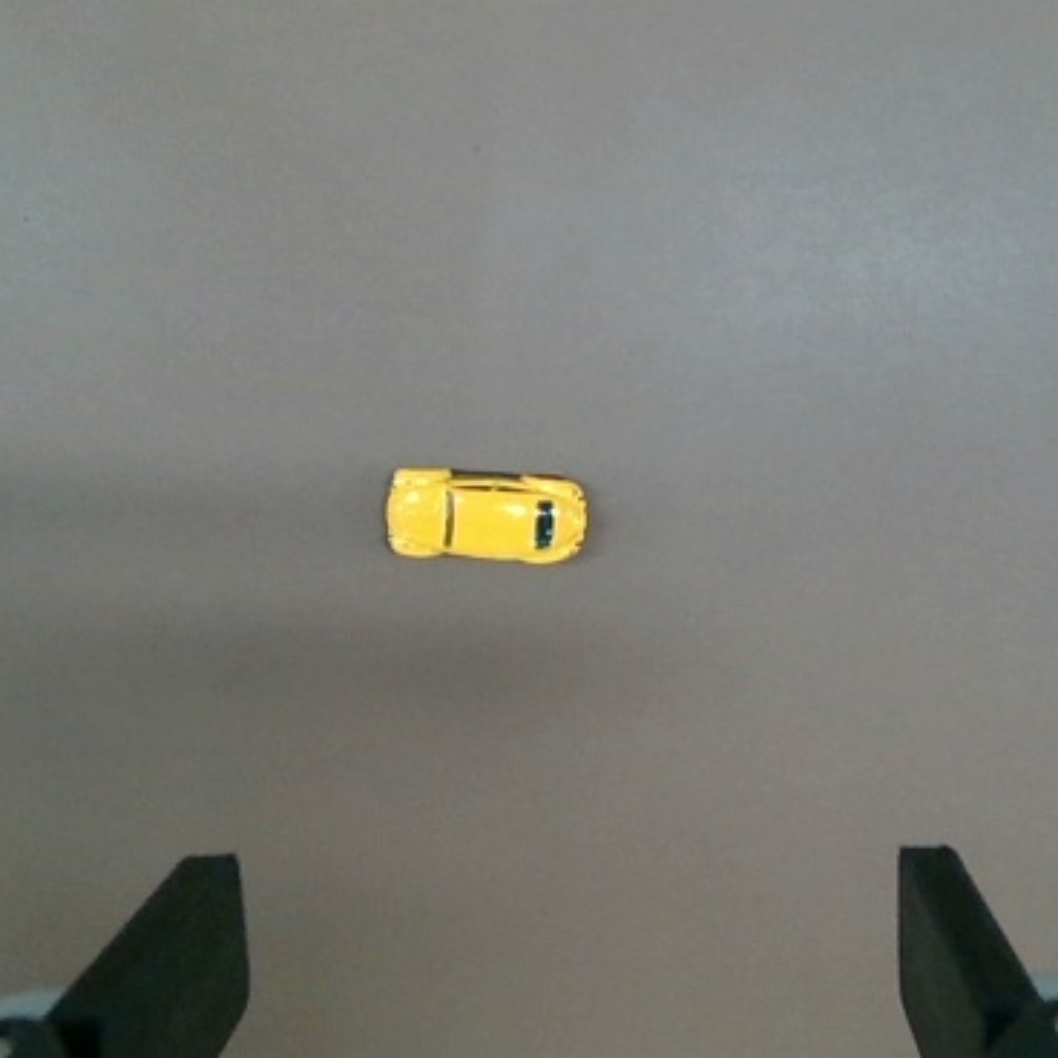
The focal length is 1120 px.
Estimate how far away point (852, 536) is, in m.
0.612
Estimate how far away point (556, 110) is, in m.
0.593
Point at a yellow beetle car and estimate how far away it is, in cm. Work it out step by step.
Position in the image: (504, 516)
Edge pixels: (386, 511), (587, 521)
Apparent size = √((587 − 386)² + (521 − 511)²) = 201 px
Real size ≈ 10.5 cm
Distance = focal length × real size ÷ apparent size = 1120 × 10.5 ÷ 201 = 58.5 cm
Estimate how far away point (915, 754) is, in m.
0.622
